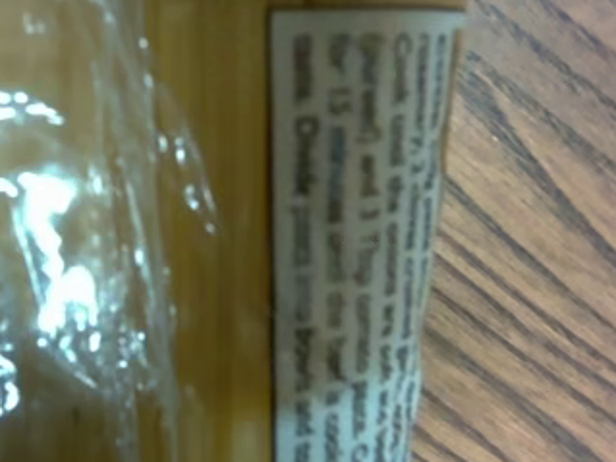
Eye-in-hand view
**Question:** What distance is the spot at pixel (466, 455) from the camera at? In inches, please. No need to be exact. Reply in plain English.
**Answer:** The spot at pixel (466, 455) is at a depth of 5 in.

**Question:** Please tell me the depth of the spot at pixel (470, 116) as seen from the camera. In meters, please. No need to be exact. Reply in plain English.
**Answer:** The depth of the spot at pixel (470, 116) is 0.11 m.

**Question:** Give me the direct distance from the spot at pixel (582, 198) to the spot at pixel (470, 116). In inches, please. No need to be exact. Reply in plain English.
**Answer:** A straight line from the spot at pixel (582, 198) to the spot at pixel (470, 116) would be 1 in long.

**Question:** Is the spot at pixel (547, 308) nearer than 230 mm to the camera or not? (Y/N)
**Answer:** Y

